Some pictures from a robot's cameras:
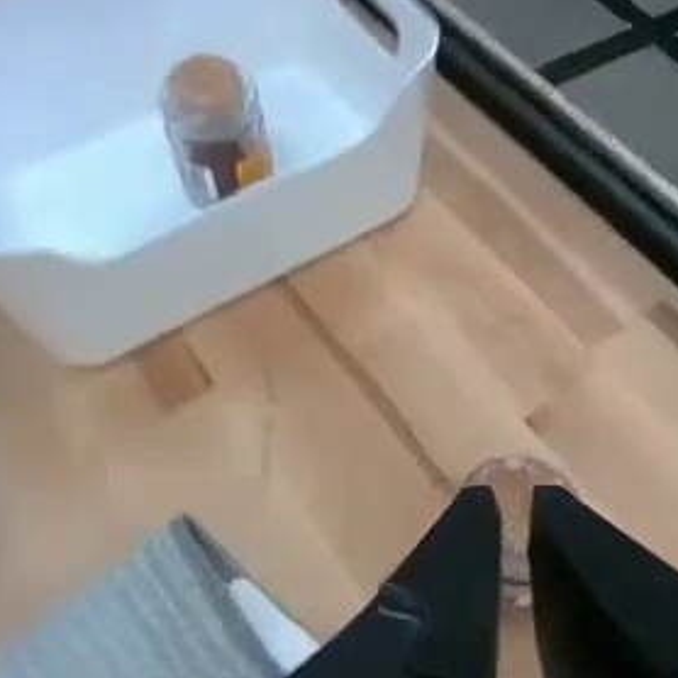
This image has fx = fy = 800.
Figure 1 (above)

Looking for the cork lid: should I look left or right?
left
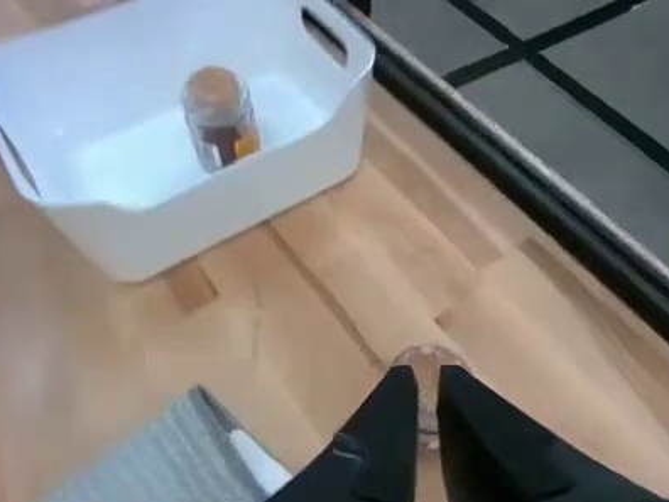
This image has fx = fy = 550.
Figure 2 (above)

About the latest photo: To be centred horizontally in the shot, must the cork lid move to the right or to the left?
right
